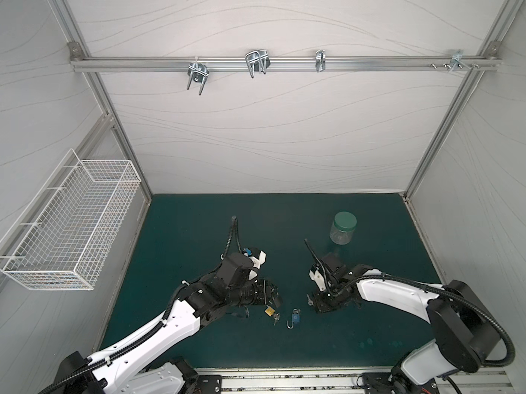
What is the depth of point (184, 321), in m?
0.507
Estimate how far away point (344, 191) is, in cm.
129.8
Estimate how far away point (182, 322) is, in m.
0.506
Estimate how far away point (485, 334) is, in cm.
46.2
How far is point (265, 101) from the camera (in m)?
0.931
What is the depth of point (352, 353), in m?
0.814
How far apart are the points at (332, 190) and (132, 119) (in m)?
0.881
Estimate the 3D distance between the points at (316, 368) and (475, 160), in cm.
83.2
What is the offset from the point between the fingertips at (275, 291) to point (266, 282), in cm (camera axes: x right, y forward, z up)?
-2.4, -9.2, 4.6
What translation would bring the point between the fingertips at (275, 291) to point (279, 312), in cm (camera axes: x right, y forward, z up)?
1.5, 12.1, -10.0
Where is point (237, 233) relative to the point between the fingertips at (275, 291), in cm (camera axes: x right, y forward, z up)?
-10.0, -6.7, 16.7
